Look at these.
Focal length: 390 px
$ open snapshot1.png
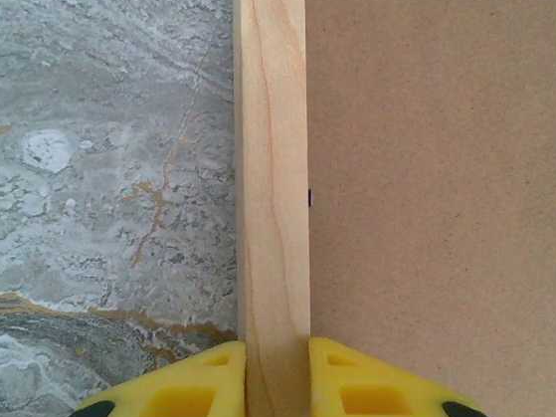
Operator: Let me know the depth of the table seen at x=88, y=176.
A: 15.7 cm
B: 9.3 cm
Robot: B
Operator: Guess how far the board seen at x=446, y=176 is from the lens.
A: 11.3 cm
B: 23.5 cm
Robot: A
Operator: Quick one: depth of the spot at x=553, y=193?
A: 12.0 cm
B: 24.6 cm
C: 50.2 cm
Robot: A
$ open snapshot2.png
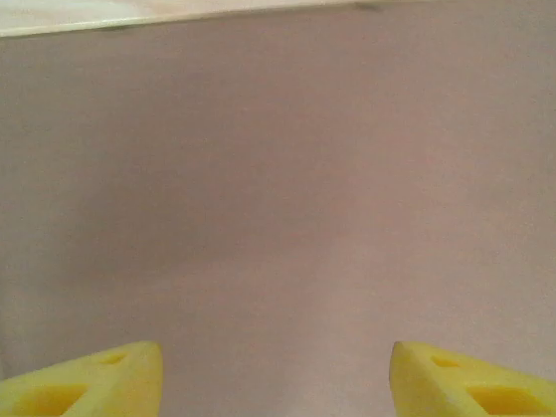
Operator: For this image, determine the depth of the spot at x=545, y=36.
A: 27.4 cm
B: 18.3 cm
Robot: A
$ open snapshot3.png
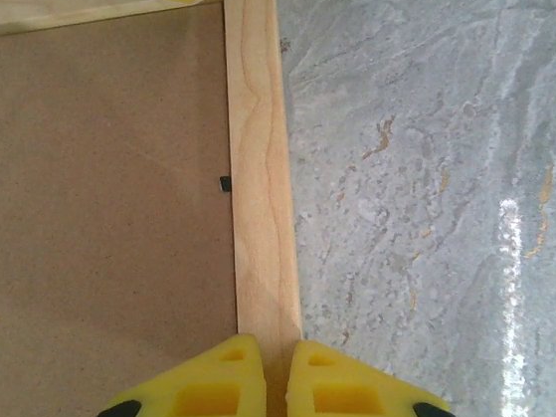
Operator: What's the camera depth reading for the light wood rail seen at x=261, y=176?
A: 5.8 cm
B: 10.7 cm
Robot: B
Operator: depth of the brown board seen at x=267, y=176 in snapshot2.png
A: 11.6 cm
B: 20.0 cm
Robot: B
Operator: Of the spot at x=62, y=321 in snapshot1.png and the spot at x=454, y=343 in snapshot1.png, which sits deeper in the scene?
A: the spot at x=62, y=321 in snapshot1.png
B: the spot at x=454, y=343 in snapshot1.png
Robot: B
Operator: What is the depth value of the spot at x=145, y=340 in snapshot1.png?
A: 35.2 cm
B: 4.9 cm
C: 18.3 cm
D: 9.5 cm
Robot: D
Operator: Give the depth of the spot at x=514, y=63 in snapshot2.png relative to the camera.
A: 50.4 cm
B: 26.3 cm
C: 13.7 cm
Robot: B
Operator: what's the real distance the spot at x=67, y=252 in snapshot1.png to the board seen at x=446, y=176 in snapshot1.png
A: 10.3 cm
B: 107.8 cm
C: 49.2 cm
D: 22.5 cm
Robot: A
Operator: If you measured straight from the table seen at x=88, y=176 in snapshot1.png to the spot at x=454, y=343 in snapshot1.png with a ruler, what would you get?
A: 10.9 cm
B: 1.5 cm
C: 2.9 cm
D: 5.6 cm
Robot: A
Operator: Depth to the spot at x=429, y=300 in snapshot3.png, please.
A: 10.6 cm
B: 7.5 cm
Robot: A
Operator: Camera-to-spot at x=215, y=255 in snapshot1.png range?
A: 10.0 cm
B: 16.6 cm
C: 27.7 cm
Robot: A
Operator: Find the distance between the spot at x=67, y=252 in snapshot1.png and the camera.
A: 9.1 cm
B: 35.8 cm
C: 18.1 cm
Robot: A
